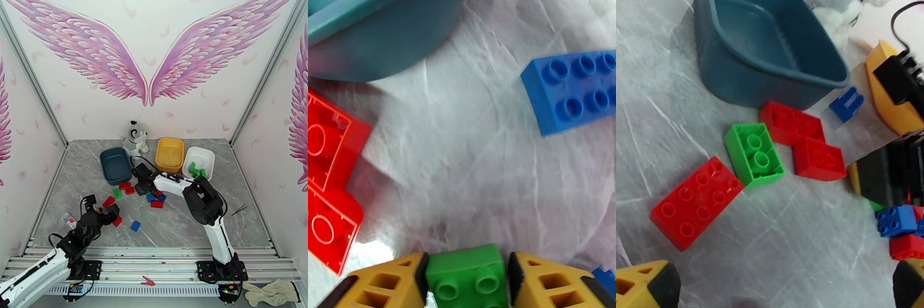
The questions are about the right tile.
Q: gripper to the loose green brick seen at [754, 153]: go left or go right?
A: left
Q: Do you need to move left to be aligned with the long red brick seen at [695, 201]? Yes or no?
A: yes
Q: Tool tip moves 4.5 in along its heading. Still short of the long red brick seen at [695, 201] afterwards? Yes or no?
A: no
